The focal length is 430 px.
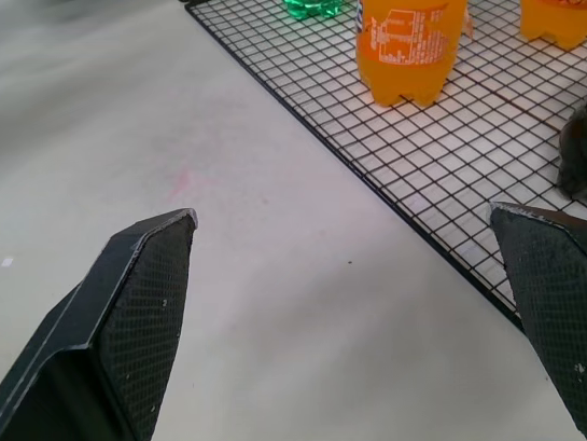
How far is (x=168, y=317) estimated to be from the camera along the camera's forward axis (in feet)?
0.27

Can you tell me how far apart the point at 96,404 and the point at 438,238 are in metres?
0.17

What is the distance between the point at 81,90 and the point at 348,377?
0.889 ft

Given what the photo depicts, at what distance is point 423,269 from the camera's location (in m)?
0.19

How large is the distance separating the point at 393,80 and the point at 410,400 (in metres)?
0.18

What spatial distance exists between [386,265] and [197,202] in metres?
0.10

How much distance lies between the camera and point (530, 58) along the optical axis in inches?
11.49

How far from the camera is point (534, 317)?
84 millimetres

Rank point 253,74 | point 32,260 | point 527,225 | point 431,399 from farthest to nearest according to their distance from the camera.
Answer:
1. point 253,74
2. point 32,260
3. point 431,399
4. point 527,225

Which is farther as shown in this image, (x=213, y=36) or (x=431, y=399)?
(x=213, y=36)

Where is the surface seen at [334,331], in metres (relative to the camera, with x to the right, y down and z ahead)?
(0.017, 0.045, 0.176)

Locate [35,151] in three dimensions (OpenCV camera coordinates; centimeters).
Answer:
(-16.0, -4.3, 26.3)

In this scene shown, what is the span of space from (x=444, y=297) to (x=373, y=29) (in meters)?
0.15

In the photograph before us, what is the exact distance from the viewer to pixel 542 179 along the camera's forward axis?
0.725ft

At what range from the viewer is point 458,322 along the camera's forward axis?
0.570 feet

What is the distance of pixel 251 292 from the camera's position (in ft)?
0.63

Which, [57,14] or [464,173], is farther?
[57,14]

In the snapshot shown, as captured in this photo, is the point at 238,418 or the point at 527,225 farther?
the point at 238,418

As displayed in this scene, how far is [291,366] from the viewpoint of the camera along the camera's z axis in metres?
0.17

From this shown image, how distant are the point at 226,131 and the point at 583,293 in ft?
0.74

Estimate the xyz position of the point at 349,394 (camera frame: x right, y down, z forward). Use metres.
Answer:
(0.021, 0.064, 0.160)

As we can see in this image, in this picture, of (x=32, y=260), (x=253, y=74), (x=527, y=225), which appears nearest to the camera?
(x=527, y=225)

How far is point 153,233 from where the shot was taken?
0.08 metres
